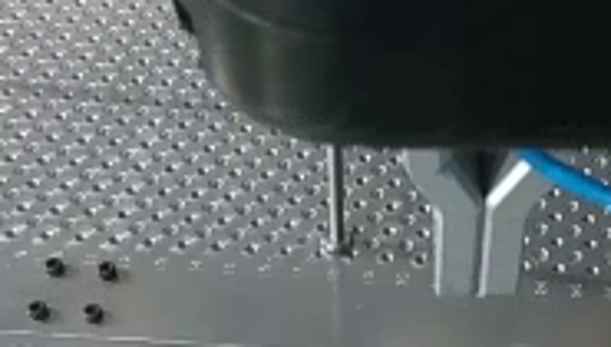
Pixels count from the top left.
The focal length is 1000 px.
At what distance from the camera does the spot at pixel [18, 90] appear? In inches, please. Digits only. 27
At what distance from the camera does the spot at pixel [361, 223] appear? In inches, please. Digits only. 24
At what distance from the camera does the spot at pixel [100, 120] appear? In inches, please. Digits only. 27
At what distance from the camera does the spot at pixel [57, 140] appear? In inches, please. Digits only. 26
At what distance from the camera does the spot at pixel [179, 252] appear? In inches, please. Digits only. 23
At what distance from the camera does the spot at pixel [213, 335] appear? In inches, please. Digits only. 22
